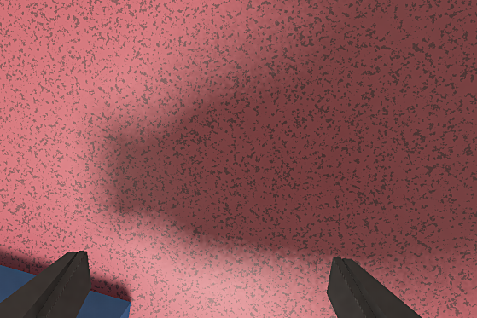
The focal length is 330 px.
Q1. How far does the arm still need to advance before the fingertips are even with the surface at (84, 67)? No need to be exact.
A1. 47 mm

Q2. how far left or right do the fingers have to go to be in line with the surface at (145, 78)
No need to be exact.
A2. left 24 mm

Q3. What's the forward offset of the surface at (145, 78) from the fingertips along the tool axis? No need to be exact.
A3. 43 mm

Q4. left/right distance from the fingertips to the surface at (84, 67)
No need to be exact.
A4. left 47 mm

